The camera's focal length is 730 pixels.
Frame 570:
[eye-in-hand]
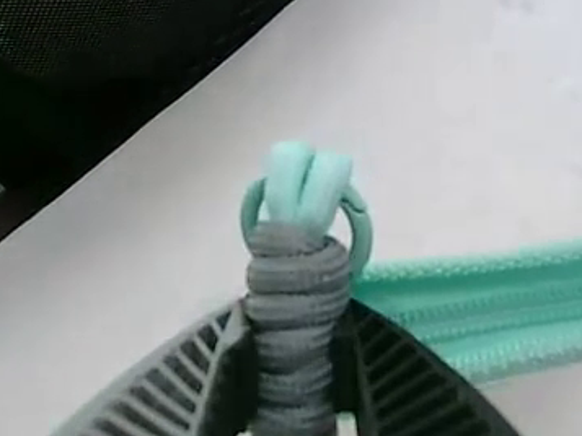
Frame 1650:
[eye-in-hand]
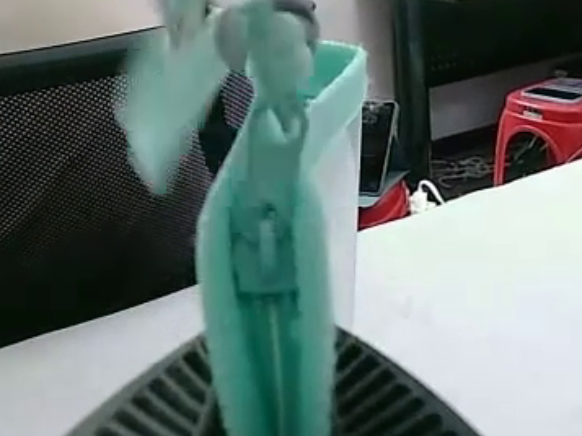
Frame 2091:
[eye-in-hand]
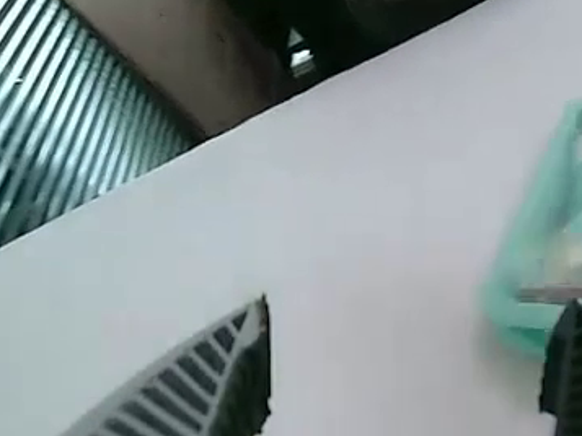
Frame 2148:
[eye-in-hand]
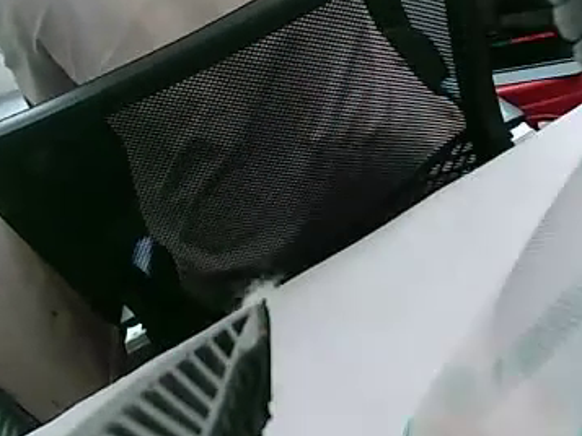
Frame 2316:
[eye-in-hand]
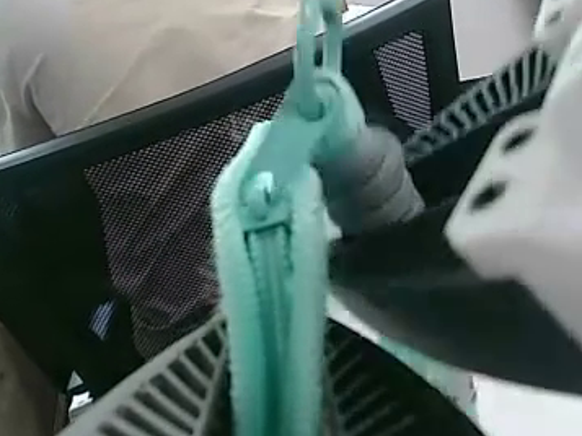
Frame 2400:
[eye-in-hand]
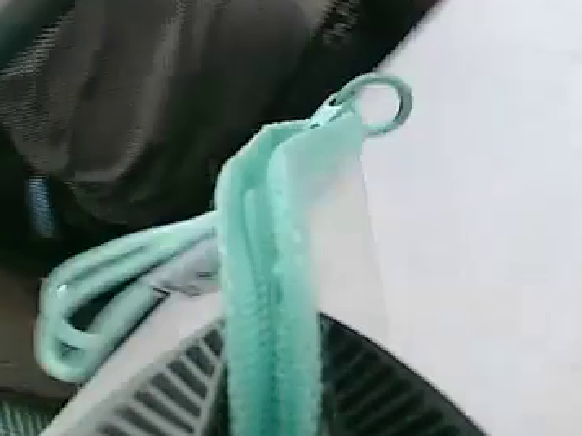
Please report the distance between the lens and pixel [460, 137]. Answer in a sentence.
The picture puts pixel [460, 137] at a depth of 17.4in.

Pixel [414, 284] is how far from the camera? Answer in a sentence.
The camera depth at pixel [414, 284] is 16.1in.

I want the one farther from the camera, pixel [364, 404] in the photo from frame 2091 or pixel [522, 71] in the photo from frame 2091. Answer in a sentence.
Of pixel [364, 404] in the photo from frame 2091 and pixel [522, 71] in the photo from frame 2091, the one farther from the camera is pixel [522, 71] in the photo from frame 2091.

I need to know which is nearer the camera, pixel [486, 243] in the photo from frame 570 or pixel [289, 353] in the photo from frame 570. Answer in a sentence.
Between pixel [289, 353] in the photo from frame 570 and pixel [486, 243] in the photo from frame 570, the nearer to the camera turns out to be pixel [289, 353] in the photo from frame 570.

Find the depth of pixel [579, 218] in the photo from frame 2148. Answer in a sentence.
The distance between the lens and pixel [579, 218] in the photo from frame 2148 is 16.3in.

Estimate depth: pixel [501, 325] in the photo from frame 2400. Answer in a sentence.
From where the picture was taken, pixel [501, 325] in the photo from frame 2400 is about 14.2in away.

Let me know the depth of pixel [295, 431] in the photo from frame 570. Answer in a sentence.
Pixel [295, 431] in the photo from frame 570 sits 4.8in from the camera.

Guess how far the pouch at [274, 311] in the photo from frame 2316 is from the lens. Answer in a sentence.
Relative to the camera, the pouch at [274, 311] in the photo from frame 2316 sits at a depth of 4.6in.

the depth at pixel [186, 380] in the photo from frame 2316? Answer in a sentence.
Relative to the camera, pixel [186, 380] in the photo from frame 2316 sits at a depth of 4.4in.

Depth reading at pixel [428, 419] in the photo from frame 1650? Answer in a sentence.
The camera depth at pixel [428, 419] in the photo from frame 1650 is 4.0in.

